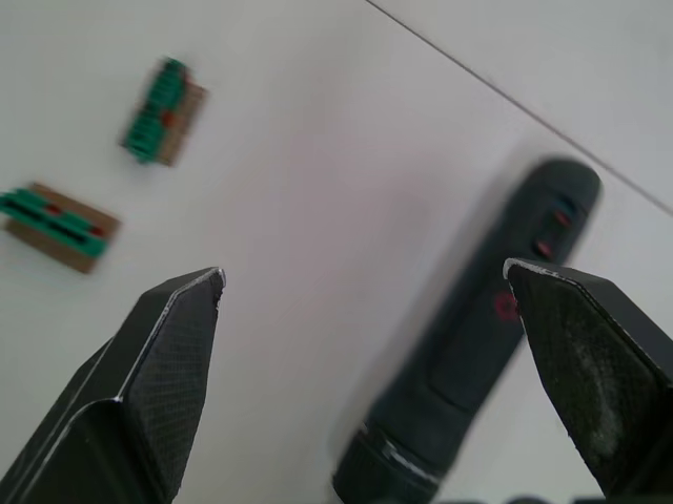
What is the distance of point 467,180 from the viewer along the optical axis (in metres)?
0.210

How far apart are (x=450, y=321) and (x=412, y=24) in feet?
0.534

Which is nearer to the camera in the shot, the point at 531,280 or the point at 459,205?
the point at 531,280

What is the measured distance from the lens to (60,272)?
183 millimetres

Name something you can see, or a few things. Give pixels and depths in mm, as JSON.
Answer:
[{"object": "thick black cylindrical electric screwdriver", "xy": [474, 357], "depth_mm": 169}]

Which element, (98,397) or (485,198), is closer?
(98,397)

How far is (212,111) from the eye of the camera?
20.6 centimetres

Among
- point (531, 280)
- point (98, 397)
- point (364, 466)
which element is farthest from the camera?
point (364, 466)

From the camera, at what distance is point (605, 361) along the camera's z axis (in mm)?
67

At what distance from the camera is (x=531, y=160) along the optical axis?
0.217m

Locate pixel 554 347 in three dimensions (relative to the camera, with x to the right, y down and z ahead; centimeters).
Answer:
(4.3, 1.9, 8.1)

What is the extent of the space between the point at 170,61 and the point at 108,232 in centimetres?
8.7

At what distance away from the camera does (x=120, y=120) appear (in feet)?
0.658

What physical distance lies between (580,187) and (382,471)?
152mm

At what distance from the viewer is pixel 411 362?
0.179 metres

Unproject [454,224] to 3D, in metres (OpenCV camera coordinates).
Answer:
(0.059, -0.013, 0.205)

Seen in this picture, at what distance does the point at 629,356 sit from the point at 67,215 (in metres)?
0.212

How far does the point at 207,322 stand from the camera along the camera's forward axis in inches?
3.59
